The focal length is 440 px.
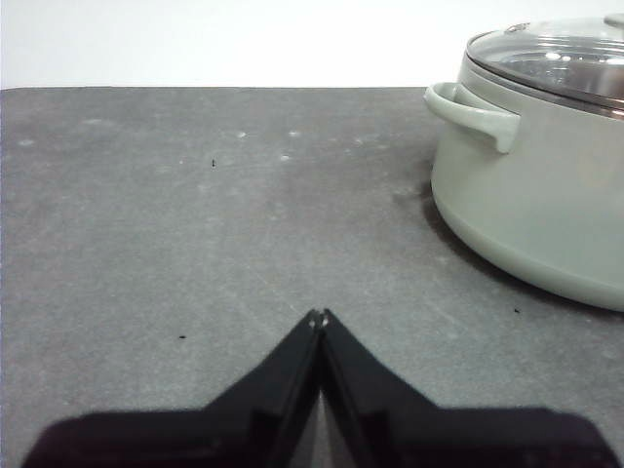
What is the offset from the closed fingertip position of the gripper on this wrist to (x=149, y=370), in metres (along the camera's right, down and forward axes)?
(-0.096, 0.050, 0.118)

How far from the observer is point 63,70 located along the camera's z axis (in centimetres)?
66.6

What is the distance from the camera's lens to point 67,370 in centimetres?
25.0

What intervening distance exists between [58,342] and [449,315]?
245 mm

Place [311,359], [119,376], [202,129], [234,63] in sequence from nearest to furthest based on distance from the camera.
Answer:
[311,359] → [119,376] → [202,129] → [234,63]

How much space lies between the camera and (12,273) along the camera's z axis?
31.4cm

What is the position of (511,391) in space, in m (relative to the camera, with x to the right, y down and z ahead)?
(0.108, 0.088, 0.249)

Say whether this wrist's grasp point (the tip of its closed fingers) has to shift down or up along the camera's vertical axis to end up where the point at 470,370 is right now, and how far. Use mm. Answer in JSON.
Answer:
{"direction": "down", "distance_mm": 53}

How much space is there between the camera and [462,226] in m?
0.33

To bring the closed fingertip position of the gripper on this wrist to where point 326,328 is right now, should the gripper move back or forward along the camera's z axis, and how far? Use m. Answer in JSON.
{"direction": "back", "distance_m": 0.018}

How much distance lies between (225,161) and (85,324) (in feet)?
0.80

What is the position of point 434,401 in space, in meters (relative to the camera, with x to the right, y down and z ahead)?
(0.063, 0.091, 0.242)

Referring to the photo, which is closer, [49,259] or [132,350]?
[132,350]

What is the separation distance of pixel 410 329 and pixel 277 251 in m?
0.12

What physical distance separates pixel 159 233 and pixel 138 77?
0.43m

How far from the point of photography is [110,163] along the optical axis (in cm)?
46.2

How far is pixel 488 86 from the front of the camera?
285 mm

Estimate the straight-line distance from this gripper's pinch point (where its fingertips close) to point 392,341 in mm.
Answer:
156

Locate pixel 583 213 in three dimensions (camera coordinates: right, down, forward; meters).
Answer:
(0.152, -0.012, 0.256)

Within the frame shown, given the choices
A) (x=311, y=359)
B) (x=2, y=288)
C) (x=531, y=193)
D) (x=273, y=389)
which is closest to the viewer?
(x=273, y=389)

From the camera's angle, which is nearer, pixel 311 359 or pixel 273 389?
pixel 273 389

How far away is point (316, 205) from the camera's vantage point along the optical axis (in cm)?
40.8

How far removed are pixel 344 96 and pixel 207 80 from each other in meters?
0.22

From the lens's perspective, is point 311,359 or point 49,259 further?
point 49,259

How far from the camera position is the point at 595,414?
23.9 centimetres

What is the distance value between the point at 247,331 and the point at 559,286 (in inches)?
7.94

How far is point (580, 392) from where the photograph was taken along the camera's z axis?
0.25 m
